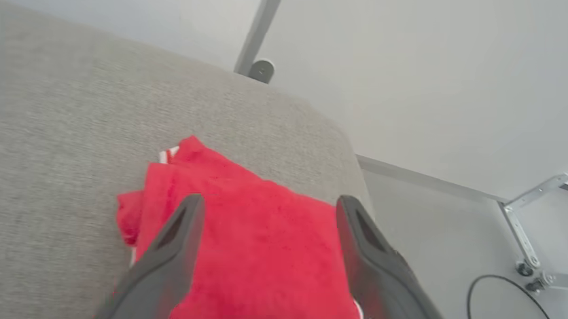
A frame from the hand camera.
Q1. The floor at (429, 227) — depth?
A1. Looks like 85.9 cm.

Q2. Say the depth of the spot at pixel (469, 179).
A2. It's roughly 98.0 cm from the lens.

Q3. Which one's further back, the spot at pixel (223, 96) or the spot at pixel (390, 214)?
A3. The spot at pixel (390, 214) is farther.

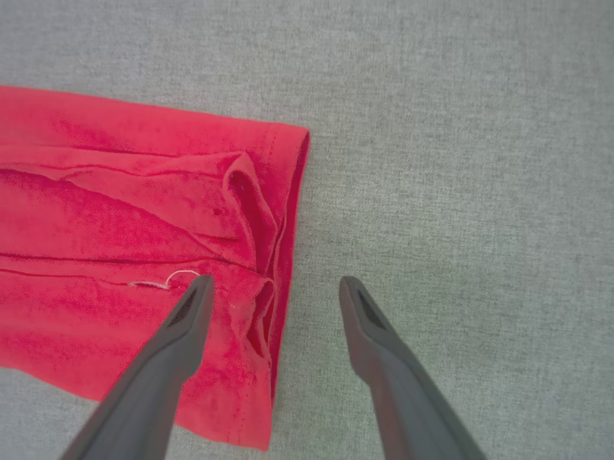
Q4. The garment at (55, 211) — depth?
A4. Looks like 13.5 cm.

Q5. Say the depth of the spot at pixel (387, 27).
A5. It's roughly 15.6 cm from the lens.

